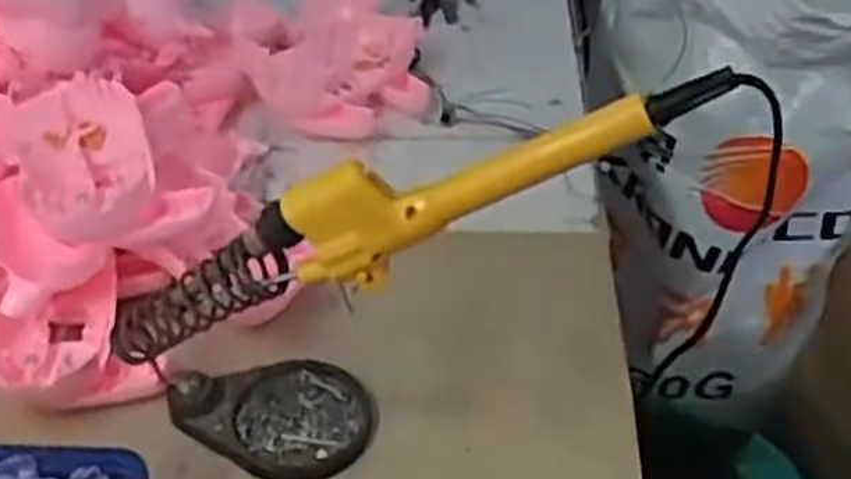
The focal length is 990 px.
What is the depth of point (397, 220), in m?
0.379
